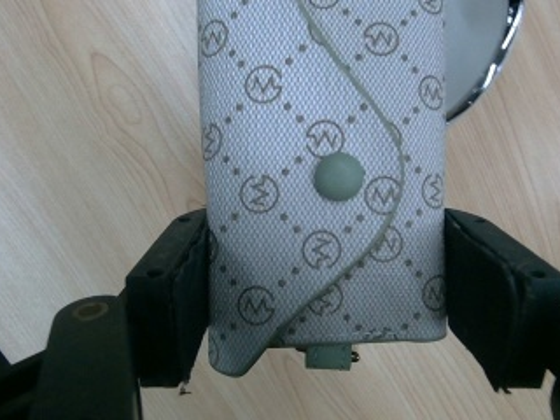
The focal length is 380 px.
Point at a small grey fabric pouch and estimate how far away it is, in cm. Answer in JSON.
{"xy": [322, 175], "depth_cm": 8.3}
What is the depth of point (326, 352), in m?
0.088
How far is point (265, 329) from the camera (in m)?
0.087
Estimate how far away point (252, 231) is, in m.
0.085
